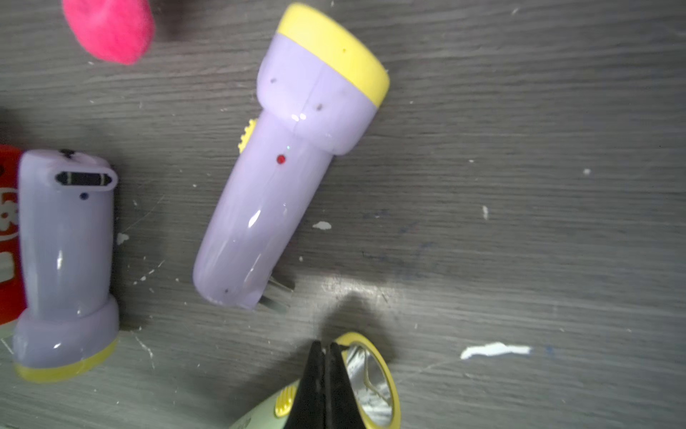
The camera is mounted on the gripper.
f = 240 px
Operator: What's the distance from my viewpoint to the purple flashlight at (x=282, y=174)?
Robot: 97 millimeters.
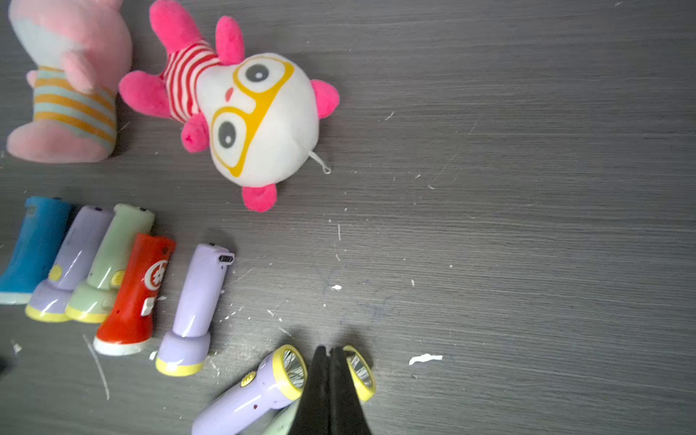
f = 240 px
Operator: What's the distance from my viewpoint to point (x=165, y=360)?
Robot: 239 millimeters.
